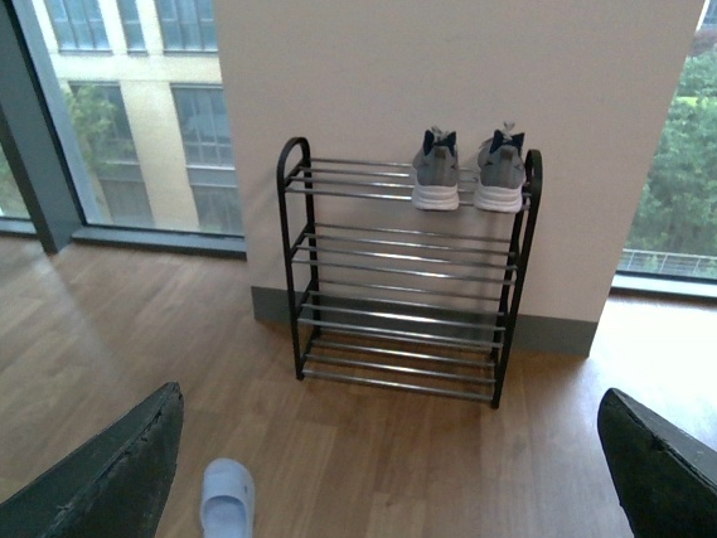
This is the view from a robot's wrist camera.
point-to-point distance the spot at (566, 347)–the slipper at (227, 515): 34 in
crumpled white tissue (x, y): Not in the image
